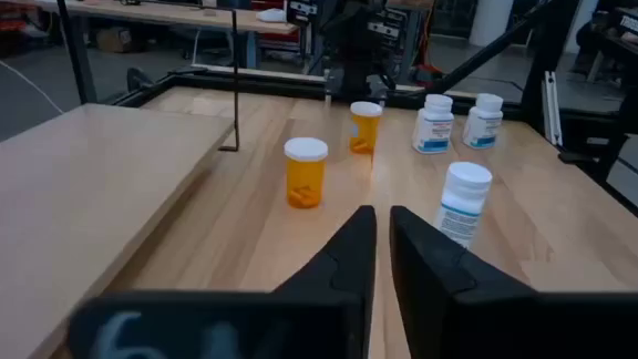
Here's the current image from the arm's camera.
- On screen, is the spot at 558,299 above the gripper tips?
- no
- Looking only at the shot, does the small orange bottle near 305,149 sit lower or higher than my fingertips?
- higher
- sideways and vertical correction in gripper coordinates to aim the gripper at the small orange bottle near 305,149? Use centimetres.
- 6.3 cm left / 5.7 cm down
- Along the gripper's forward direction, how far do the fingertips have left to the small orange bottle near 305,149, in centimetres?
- 25.7 cm
